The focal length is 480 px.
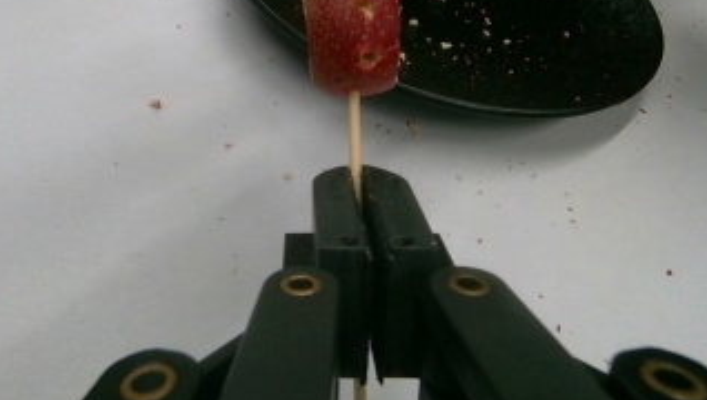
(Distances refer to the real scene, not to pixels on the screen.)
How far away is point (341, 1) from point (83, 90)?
0.120 meters

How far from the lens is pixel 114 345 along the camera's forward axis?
11.9 cm

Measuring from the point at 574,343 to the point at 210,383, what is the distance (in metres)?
0.124

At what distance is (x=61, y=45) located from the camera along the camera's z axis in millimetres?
174

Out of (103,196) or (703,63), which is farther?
(703,63)

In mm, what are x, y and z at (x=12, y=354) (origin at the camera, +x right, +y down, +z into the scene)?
(-84, 38, 112)

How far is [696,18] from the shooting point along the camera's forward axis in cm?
29.8

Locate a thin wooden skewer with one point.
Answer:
[352,130]

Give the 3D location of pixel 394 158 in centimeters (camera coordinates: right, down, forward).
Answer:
(1.5, -1.5, 17.8)

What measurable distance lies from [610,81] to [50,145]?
21.3 centimetres

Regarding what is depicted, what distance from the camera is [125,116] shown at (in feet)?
0.530

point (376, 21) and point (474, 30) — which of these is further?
point (474, 30)

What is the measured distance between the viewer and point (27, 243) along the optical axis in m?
0.128

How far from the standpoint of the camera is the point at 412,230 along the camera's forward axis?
0.273ft

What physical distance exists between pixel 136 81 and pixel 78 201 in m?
0.056

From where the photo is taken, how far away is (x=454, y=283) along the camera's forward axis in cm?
7.3

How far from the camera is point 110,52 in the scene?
178mm

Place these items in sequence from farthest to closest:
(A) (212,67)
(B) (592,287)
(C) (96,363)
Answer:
(A) (212,67) > (B) (592,287) > (C) (96,363)
